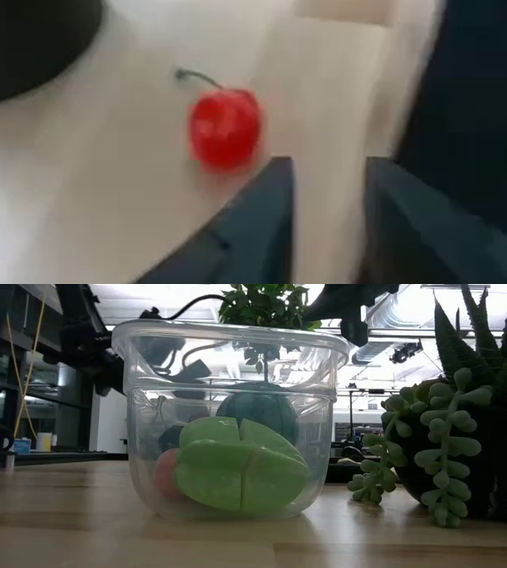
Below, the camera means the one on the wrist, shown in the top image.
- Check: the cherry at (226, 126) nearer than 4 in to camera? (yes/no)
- No.
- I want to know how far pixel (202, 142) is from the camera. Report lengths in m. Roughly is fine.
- 0.17 m.
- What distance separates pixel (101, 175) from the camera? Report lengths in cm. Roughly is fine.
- 19 cm.
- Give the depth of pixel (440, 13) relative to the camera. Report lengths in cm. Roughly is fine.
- 20 cm.
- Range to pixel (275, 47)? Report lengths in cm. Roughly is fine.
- 21 cm.
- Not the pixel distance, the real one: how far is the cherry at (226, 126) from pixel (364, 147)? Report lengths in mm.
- 44 mm.
